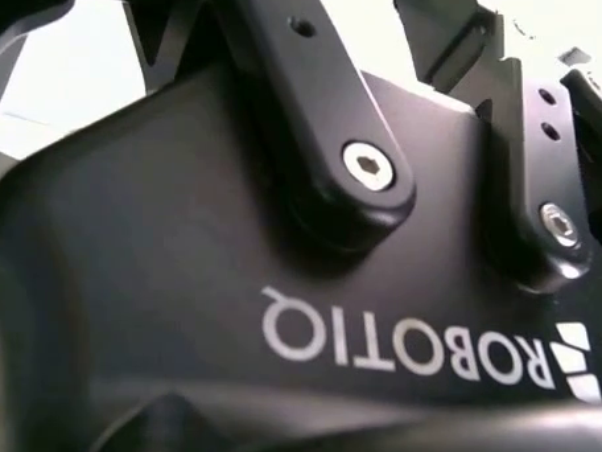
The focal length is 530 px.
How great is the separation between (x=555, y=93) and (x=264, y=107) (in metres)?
0.070

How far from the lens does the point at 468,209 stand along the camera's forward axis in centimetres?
8.9

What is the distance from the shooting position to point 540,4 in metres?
0.161

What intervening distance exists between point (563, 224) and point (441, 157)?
0.077 ft

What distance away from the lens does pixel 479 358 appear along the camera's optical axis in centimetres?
7.4

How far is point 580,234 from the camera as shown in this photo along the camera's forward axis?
0.085 metres

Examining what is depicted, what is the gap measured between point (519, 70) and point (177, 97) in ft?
0.246

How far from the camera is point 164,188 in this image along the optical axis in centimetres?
6.9

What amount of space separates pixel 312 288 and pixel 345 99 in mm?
30

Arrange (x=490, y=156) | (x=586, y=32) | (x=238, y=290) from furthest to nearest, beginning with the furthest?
(x=586, y=32)
(x=490, y=156)
(x=238, y=290)

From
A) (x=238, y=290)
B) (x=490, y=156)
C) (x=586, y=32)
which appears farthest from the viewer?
(x=586, y=32)

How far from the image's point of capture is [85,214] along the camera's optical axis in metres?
0.063

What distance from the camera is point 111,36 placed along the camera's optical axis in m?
0.175

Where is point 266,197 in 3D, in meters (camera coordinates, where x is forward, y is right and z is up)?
(0.074, -0.005, 0.004)

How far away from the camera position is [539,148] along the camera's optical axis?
95 millimetres

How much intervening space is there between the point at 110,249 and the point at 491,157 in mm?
71

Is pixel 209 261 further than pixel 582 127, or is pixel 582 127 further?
pixel 582 127

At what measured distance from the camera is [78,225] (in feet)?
0.204

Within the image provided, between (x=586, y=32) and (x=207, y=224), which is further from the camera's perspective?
(x=586, y=32)

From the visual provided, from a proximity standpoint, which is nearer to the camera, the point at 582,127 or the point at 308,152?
the point at 308,152

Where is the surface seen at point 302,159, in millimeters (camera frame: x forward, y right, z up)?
(71, 0, 9)

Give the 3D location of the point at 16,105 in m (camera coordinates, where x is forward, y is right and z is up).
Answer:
(0.198, -0.104, 0.044)

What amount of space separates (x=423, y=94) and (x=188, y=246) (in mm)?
59
